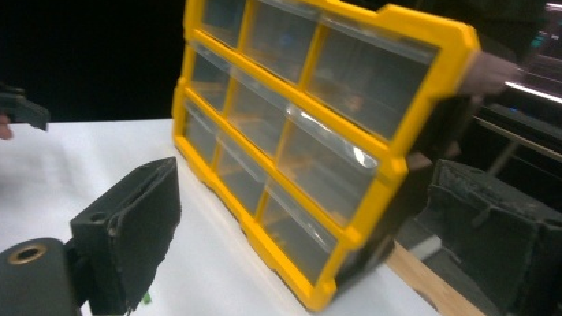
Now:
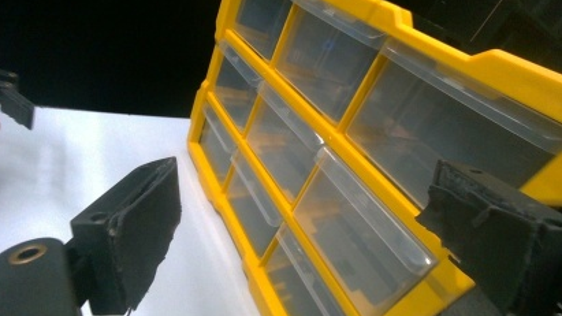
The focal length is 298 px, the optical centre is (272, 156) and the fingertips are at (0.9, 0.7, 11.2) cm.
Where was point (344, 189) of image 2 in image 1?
[311, 132]
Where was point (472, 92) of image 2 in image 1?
[383, 37]
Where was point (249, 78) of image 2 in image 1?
[221, 66]
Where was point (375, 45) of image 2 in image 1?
[315, 18]
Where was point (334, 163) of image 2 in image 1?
[300, 114]
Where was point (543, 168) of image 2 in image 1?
[426, 76]
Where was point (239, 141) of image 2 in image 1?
[221, 122]
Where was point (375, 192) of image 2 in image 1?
[333, 127]
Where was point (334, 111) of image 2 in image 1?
[294, 76]
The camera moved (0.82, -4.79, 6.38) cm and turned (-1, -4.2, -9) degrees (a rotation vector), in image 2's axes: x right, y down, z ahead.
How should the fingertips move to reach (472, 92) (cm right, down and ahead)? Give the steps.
Same point in image 1: (383, 37)
Lens distortion: small
Corrected for the turn = (383, 37) rotated by (1, 4.2, 9) degrees = (428, 48)
Parallax in x = 428 - 472 = -44 px
Pixels from centre = 428 - 272 = 156 px
Depth = (focal length · move right - pixels from centre · move ahead) / parallax = (298 · 0.82 - 156 · 6.38) / (-44) = (244.36 - 995.28) / (-44) = -750.92 / (-44) = 17.1 cm
Right of the camera = (x - centre x) · depth / focal length = (472 - 272) · 17.1 / 298 = 11.5 cm
Down from the camera = (y - centre y) · depth / focal length = (92 - 156) · 17.1 / 298 = -3.7 cm
From the fingertips = (right, down, depth) - fingertips = (11.5, -3.7, 17.1) - (0.9, 0.7, 11.2) = (10.6, -4.4, 5.9) cm
Is that point where the fingertips would close? no
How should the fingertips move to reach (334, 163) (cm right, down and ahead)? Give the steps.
Same point in image 1: (300, 114)
Lens distortion: small
Corrected for the turn = (300, 114) rotated by (1, 4.2, 9) degrees = (329, 115)
Parallax in y = 115 - 163 = -48 px
Pixels from centre = 115 - 156 = -41 px
Depth = (focal length · move down - pixels from centre · move ahead) / parallax = (298 · (-4.79) - (-41) · 6.38) / (-48) = (-1427.42 - (-261.58)) / (-48) = -1165.84 / (-48) = 24.3 cm
Right of the camera = (x - centre x) · depth / focal length = (334 - 272) · 24.3 / 298 = 5.1 cm
Down from the camera = (y - centre y) · depth / focal length = (163 - 156) · 24.3 / 298 = 0.6 cm
From the fingertips = (right, down, depth) - fingertips = (5.1, 0.6, 24.3) - (0.9, 0.7, 11.2) = (4.2, -0.1, 13.1) cm
Is that point where the fingertips would close? no
